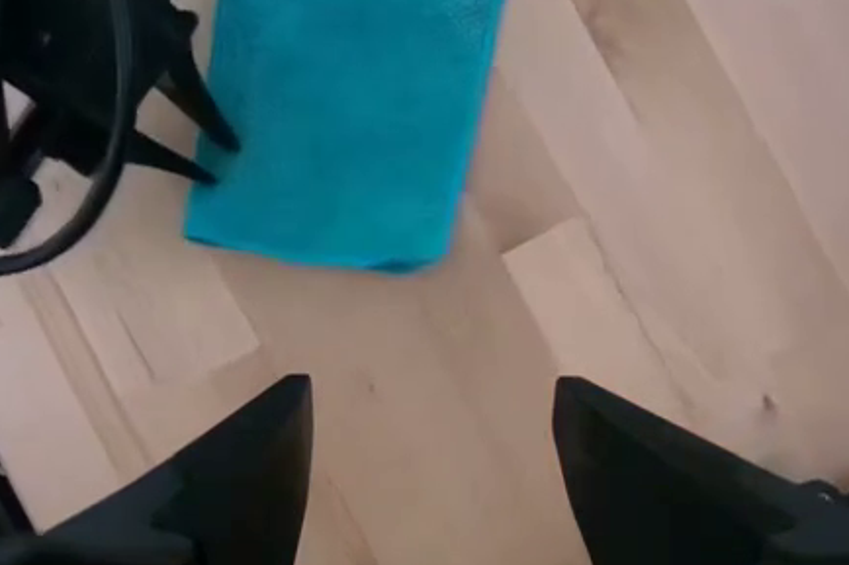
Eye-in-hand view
Query: Fingertips to the teal towel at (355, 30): how far, in cm? Just the number.
Result: 28.2
